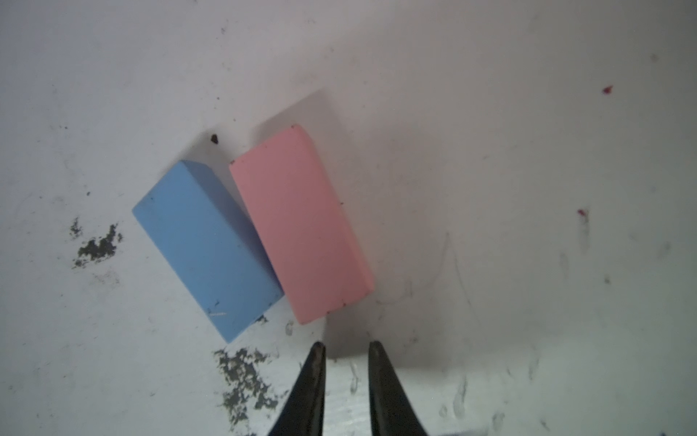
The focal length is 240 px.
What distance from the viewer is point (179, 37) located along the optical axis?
0.338 ft

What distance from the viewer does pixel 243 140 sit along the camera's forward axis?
0.10 m

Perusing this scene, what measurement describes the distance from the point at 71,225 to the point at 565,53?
0.21 metres

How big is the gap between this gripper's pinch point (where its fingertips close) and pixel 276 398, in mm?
39

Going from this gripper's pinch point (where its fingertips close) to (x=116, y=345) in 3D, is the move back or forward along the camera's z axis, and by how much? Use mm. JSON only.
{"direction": "forward", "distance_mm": 18}

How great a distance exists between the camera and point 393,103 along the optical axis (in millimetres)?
93

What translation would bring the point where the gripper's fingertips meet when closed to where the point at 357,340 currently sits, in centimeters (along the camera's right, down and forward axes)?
(0.4, -0.4, 0.3)

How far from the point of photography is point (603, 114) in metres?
0.08

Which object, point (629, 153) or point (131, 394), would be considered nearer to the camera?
point (629, 153)

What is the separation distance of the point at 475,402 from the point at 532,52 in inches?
4.80

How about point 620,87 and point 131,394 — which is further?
point 131,394

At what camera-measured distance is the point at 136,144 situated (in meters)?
0.11

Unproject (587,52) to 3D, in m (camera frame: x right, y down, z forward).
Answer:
(0.083, -0.052, 0.084)

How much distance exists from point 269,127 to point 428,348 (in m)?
0.10

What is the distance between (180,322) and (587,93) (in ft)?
0.59

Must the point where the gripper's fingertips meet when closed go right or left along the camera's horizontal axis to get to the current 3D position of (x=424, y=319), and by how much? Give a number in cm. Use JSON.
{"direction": "right", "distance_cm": 3.0}

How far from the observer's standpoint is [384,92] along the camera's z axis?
0.09 metres

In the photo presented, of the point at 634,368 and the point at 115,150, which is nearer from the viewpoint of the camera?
the point at 634,368

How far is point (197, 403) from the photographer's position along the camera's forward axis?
0.358 ft

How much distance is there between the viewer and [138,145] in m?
0.11

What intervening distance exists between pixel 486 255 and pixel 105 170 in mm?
166

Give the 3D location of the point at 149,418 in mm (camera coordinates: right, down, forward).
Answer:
(-91, 88, 113)

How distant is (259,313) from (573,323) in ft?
0.37

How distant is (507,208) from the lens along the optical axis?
0.293 feet

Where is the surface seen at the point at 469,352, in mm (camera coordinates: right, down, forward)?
(47, 49, 93)
